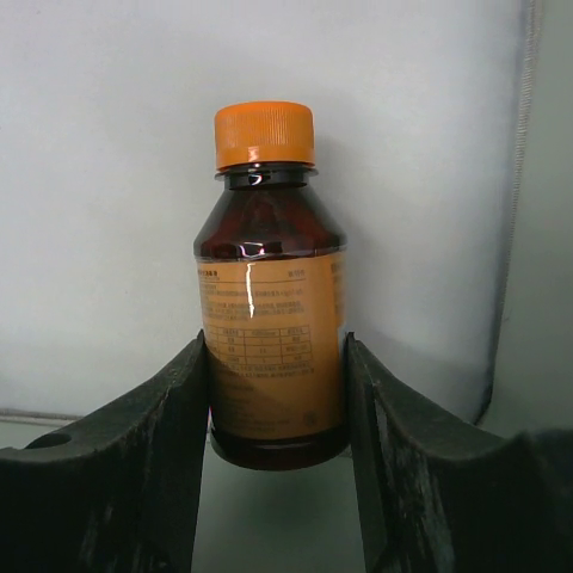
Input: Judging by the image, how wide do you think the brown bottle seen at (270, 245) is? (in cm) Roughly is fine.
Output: roughly 4 centimeters
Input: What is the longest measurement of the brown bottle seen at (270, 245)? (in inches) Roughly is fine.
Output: roughly 4 inches
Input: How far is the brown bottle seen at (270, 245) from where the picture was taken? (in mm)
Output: roughly 119 millimeters
